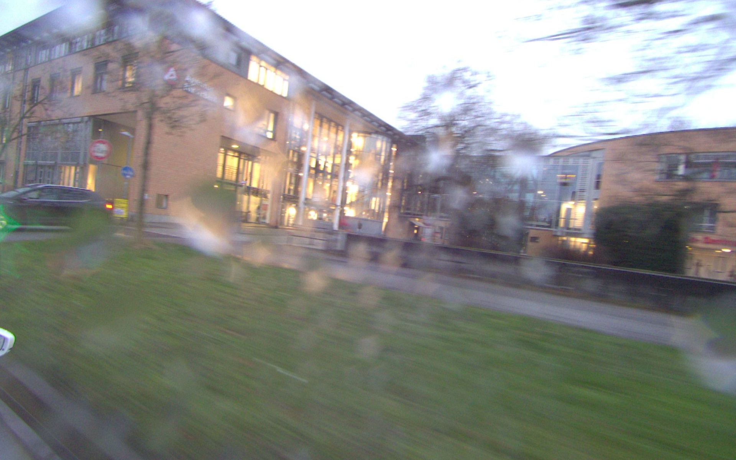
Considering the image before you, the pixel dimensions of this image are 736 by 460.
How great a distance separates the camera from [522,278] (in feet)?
36.8

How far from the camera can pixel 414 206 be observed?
2026cm

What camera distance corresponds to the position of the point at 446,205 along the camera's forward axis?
20.5m

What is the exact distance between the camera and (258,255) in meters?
12.1

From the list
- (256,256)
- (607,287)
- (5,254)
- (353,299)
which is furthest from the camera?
(256,256)

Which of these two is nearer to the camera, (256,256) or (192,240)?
(256,256)

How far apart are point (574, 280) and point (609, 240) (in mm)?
7421

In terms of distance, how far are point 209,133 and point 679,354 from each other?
2781 centimetres

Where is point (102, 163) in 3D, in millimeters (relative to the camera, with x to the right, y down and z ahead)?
(-7647, -2116, 10815)

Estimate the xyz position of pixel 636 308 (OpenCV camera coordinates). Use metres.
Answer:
(6.66, 1.63, 9.45)

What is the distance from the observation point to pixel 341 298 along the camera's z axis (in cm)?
668

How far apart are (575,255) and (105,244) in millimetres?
15604

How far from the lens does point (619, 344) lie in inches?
203

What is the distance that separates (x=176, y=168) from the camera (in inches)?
976

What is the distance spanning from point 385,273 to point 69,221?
29.2 feet

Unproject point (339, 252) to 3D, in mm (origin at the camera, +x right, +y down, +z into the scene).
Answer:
(-1133, 433, 14386)

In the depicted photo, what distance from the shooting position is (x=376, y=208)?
4776 cm

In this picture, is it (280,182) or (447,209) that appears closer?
(447,209)

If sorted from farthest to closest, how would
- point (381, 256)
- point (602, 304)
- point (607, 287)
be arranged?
point (381, 256) > point (607, 287) > point (602, 304)

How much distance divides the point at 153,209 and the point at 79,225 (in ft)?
46.8

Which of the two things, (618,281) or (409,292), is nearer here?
(409,292)

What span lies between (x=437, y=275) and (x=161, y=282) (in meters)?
7.78

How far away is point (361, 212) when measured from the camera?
49.2m
